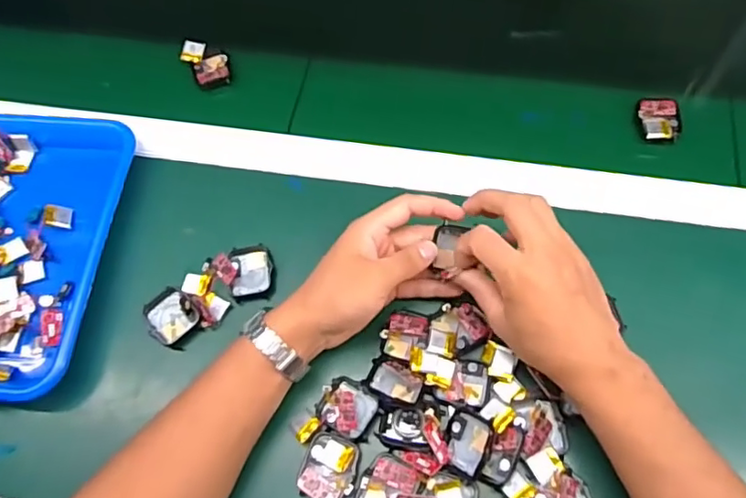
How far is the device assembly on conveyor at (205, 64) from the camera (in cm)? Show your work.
Edge pixels: (179, 59), (229, 59)
True span: about 5.0 cm
Span in the image = 229 - 179 = 50 px
Focal length: about 580 px
Depth = focal length * true span / span in the image = 580 * 5.0 / 50 = 58.0 cm
